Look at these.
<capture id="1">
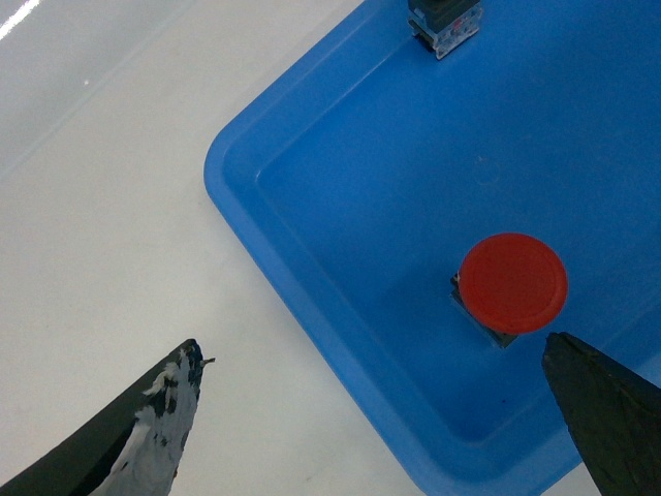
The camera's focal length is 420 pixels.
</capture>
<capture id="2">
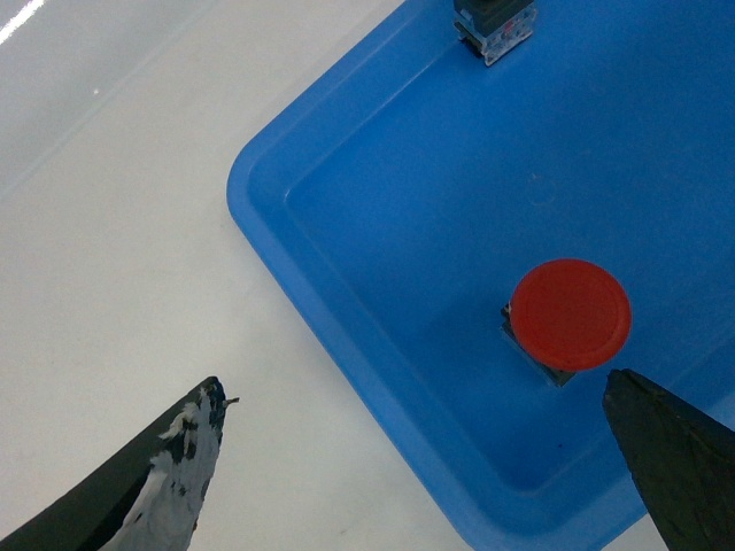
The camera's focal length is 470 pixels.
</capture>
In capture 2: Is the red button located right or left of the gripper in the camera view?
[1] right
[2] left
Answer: [1] right
